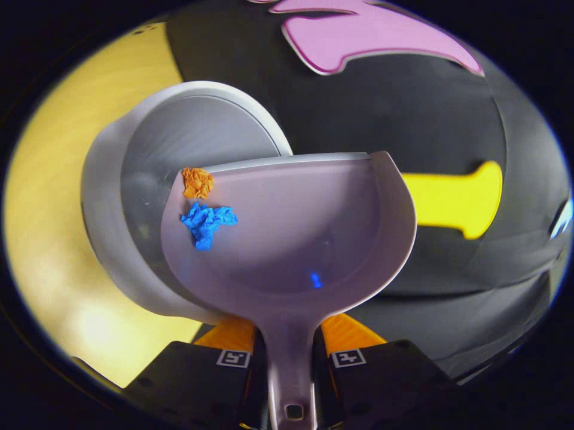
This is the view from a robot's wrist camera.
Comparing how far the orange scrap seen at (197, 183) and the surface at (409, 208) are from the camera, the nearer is the surface at (409, 208).
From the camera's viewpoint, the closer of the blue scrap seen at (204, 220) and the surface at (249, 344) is the surface at (249, 344).
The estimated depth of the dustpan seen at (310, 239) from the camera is fifteen centimetres.
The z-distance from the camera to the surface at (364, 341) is seven centimetres.
